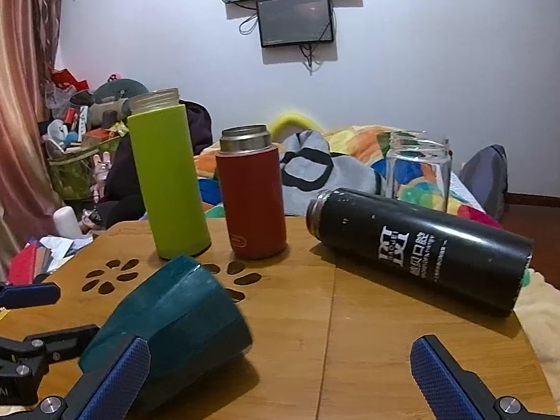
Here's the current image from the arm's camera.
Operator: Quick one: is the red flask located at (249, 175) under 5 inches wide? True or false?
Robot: true
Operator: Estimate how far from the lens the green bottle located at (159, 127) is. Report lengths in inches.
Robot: approx. 10.6 inches
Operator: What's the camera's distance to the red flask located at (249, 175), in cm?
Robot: approx. 27.5 centimeters
